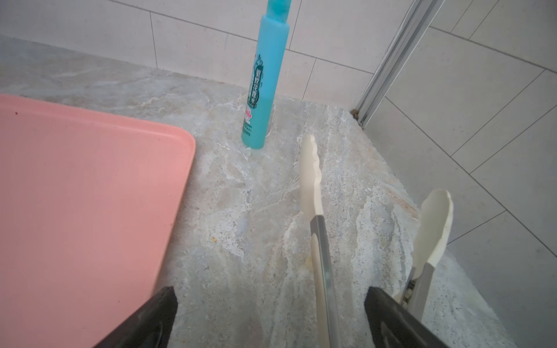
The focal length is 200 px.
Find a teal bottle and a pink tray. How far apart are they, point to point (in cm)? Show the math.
Teal bottle: at (273, 29), depth ≈ 18.5 cm
Pink tray: at (95, 170), depth ≈ 18.2 cm
Offset across the image ≈ 20.7 cm
Depth offset = 18.5 - 18.2 = 0.3 cm
Total distance = √(offset across the image² + depth offset²) = √(20.7² + 0.3²) = 20.7 cm
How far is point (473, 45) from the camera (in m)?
0.286
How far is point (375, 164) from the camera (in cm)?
32.4
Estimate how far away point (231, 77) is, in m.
0.411
